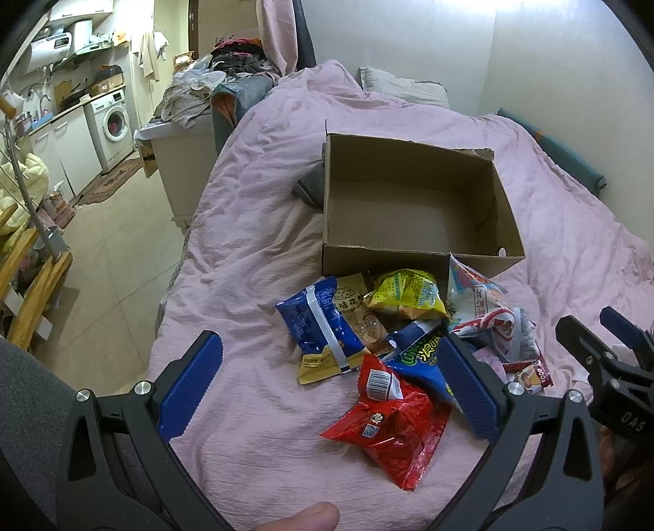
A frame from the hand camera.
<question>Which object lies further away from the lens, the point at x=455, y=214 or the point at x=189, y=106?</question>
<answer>the point at x=189, y=106</answer>
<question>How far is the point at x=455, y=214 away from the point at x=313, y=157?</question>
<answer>33.5 cm</answer>
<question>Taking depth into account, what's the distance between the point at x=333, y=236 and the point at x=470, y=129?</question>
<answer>102.1 cm</answer>
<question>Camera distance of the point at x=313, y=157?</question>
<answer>54.5 cm</answer>
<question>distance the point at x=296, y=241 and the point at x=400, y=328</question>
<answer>20.1 cm</answer>
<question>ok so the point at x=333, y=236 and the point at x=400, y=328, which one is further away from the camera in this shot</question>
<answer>the point at x=333, y=236</answer>
